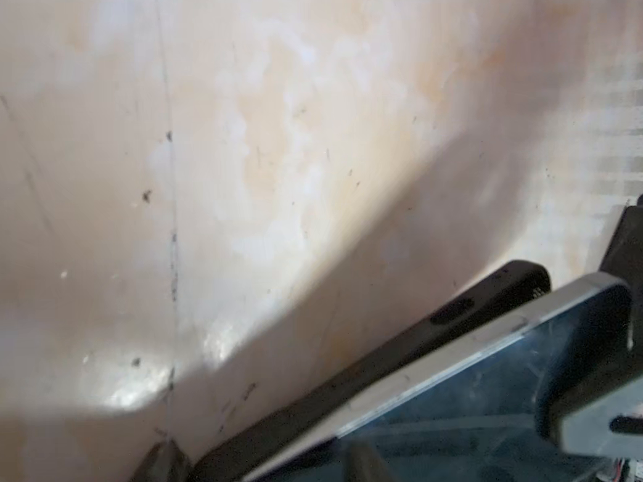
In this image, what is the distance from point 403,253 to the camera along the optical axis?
0.16m

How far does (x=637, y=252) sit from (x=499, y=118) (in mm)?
76

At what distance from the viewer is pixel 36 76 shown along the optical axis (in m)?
0.07

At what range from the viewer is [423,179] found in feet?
0.54

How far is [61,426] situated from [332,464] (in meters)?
0.06

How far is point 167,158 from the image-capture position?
0.09m

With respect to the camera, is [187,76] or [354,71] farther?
[354,71]

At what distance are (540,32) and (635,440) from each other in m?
0.18

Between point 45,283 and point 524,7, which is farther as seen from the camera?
point 524,7

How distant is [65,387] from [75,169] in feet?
0.13

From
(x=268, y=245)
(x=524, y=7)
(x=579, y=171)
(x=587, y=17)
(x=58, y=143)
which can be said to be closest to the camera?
(x=58, y=143)

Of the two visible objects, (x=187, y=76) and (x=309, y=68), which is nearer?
(x=187, y=76)

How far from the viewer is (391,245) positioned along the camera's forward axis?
0.501ft

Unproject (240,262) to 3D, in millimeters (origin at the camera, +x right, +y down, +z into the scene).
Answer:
(-21, 5, 104)

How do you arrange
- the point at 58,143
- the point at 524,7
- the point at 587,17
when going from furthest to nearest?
1. the point at 587,17
2. the point at 524,7
3. the point at 58,143

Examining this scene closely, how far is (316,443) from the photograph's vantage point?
10.2 centimetres

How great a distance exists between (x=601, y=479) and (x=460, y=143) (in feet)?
1.33

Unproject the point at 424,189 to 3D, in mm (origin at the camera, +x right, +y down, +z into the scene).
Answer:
(37, -18, 165)

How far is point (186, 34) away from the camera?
0.09 meters

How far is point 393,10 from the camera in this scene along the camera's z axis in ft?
0.45

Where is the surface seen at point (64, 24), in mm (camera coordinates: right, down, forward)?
(-46, -36, 67)

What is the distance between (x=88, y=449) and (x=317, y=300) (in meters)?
0.07

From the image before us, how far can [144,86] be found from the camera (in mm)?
79
